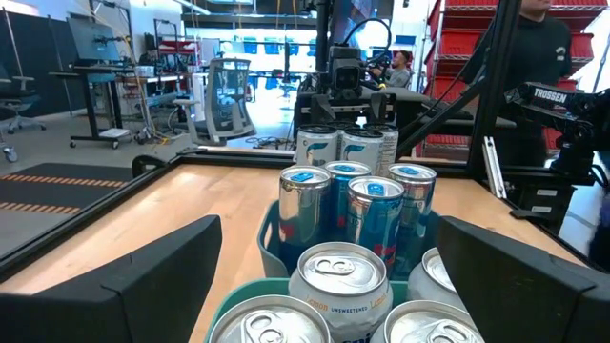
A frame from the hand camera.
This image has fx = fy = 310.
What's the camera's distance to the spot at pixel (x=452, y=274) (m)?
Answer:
0.097
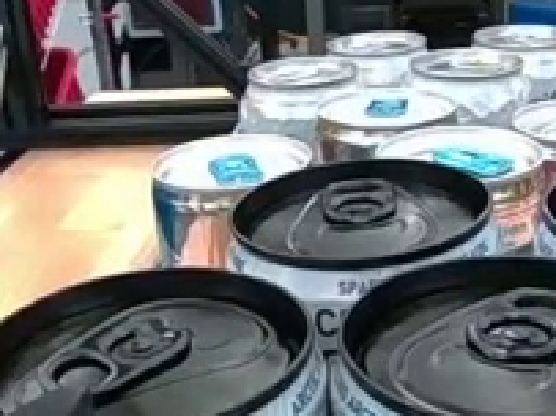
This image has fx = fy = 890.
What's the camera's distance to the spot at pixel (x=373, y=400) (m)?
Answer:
0.127
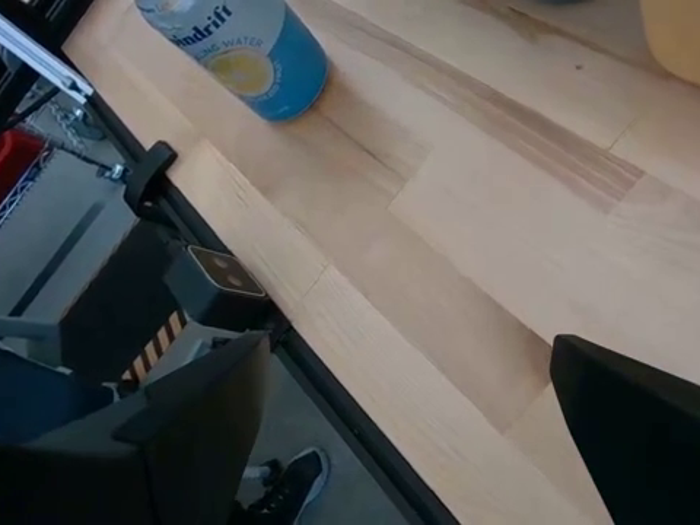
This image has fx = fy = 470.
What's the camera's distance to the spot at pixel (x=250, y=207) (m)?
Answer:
0.339
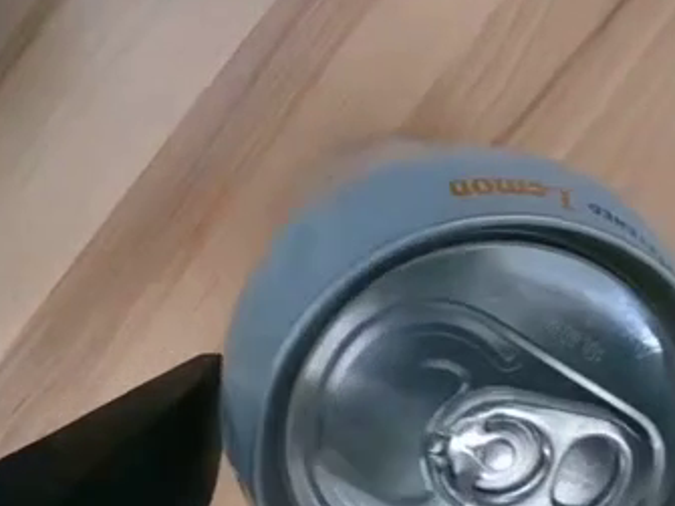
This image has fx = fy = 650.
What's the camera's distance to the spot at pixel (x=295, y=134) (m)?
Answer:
0.183
